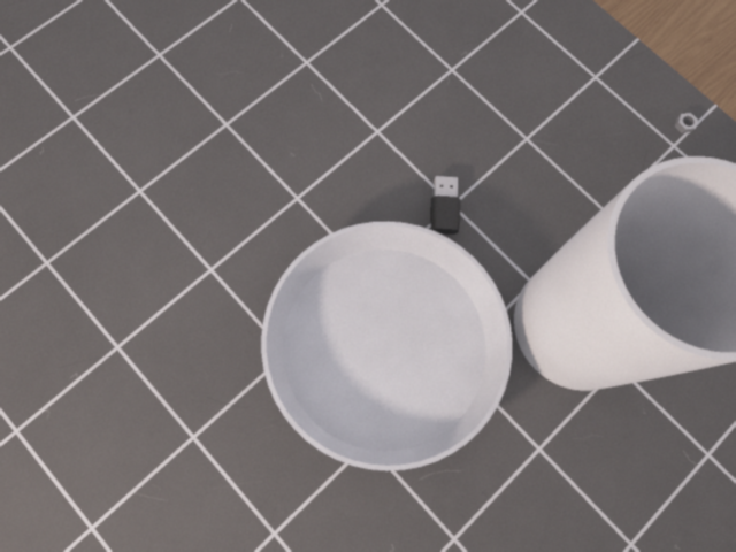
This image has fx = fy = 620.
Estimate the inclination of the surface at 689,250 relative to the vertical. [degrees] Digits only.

0

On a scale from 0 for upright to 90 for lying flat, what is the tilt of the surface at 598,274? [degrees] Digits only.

0

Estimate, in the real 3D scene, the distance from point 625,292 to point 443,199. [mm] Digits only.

141

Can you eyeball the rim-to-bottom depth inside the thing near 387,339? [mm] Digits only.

19

